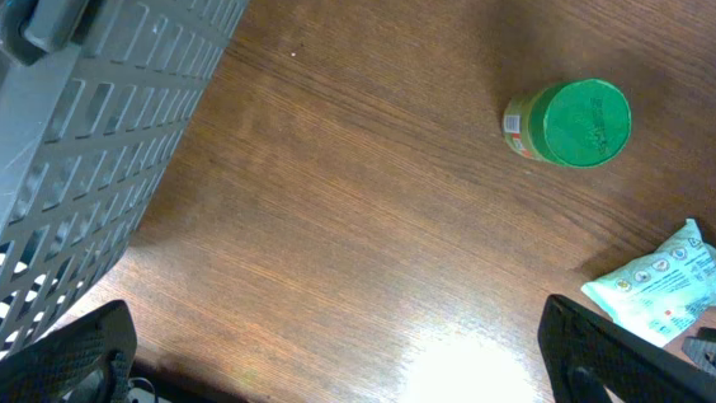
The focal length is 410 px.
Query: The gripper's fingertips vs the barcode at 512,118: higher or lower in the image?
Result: lower
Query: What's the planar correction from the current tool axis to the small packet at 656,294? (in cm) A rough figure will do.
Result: right by 30 cm, down by 20 cm
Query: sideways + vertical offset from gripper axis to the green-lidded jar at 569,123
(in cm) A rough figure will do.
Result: right by 17 cm, down by 3 cm
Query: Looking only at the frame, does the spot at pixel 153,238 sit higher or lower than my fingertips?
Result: higher
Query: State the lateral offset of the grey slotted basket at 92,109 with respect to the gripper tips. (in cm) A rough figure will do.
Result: left by 11 cm
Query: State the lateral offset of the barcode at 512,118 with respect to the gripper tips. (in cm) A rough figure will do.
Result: right by 15 cm
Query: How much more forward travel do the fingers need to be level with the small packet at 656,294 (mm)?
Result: 227 mm
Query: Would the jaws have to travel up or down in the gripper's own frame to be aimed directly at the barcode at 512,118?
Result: down
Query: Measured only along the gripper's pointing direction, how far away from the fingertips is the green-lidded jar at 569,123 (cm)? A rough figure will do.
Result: 22 cm
